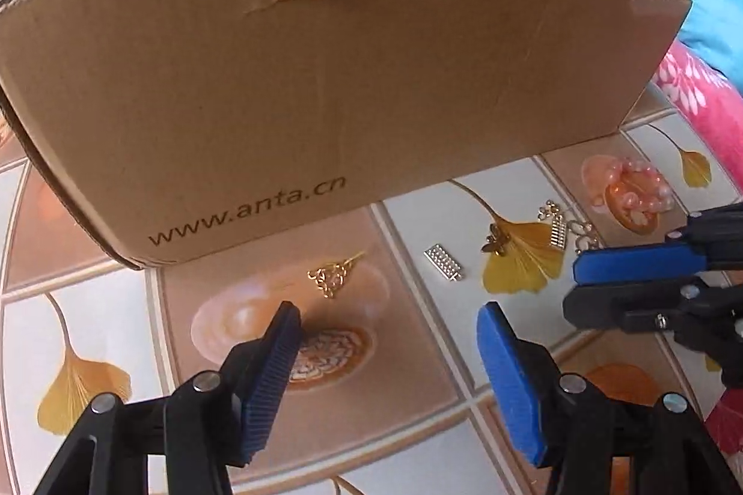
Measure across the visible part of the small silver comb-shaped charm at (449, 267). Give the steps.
True size ≈ 1.8 cm
Edge pixels: (430, 247), (460, 279)
Apparent size = √((460 - 430)² + (279 - 247)²) = 44 px
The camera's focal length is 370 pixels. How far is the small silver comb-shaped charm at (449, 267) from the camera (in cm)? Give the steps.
Depth = focal length · true size / apparent size = 370 · 1.8 / 44 = 15.1 cm
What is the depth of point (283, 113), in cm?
9.8
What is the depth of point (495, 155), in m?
0.17
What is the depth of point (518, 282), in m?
0.14
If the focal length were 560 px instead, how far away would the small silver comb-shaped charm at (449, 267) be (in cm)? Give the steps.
Depth = focal length · true size / apparent size = 560 · 1.8 / 44 = 22.9 cm
